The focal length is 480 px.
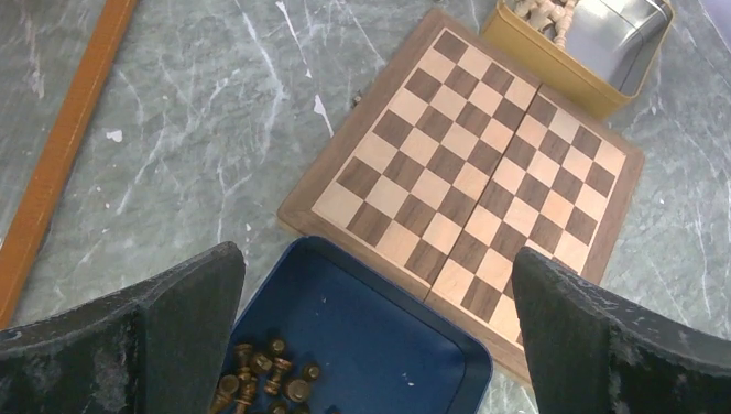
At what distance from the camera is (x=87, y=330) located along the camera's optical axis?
82mm

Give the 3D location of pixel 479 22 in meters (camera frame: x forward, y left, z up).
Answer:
(0.543, -0.134, 0.216)

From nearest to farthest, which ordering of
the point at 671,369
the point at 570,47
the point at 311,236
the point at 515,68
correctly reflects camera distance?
the point at 671,369, the point at 311,236, the point at 515,68, the point at 570,47

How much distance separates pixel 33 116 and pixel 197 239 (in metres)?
0.167

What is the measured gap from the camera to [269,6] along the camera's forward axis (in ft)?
1.592

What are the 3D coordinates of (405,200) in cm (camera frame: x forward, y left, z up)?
(42.5, -3.7, 0.6)

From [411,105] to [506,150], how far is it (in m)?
0.106

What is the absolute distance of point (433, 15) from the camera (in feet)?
1.637

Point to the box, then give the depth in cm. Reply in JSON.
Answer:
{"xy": [393, 346], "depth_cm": 40.6}

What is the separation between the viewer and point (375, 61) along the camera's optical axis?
494 millimetres

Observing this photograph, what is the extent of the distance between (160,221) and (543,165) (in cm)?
35.9

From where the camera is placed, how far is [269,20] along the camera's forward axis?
0.480 meters

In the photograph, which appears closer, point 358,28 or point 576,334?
point 576,334

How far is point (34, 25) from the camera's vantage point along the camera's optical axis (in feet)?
1.387

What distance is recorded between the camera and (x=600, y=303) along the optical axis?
9.2 centimetres

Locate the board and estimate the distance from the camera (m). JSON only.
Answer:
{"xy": [469, 176], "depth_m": 0.446}

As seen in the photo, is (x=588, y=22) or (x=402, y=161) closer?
(x=402, y=161)

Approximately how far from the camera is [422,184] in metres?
0.434

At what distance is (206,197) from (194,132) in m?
0.061
